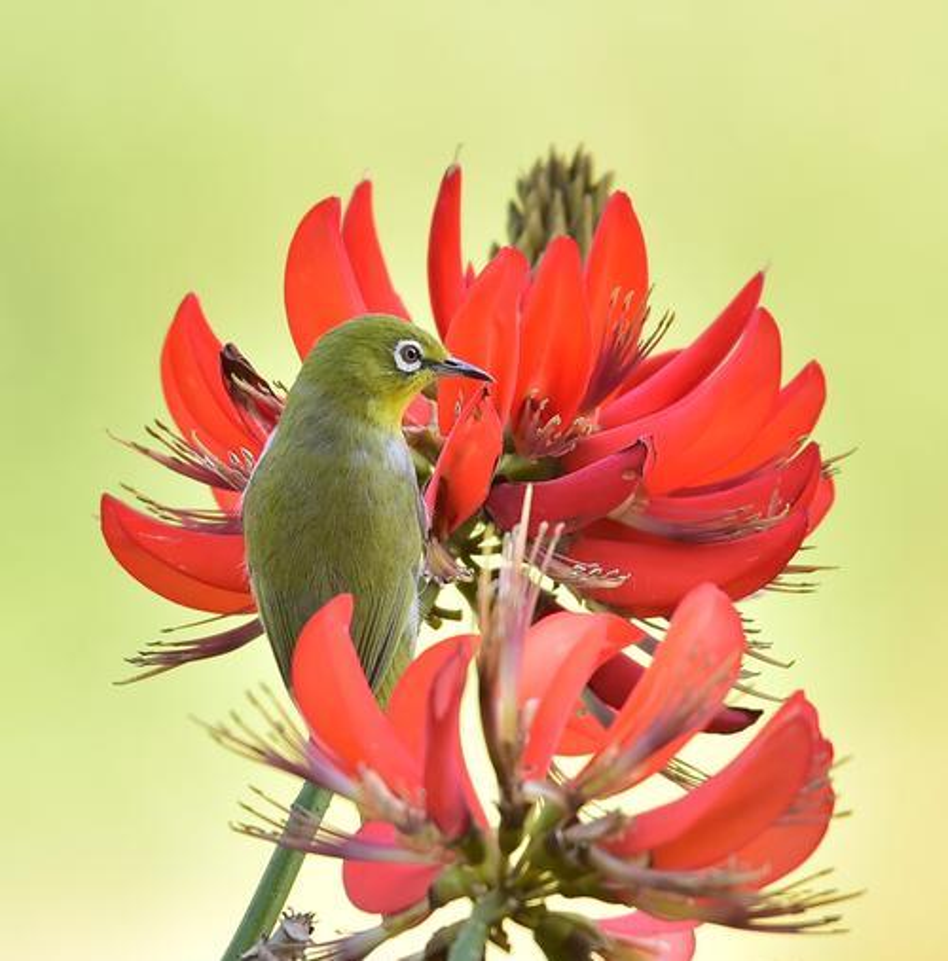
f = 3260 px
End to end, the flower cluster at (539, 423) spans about 11.8 centimetres.
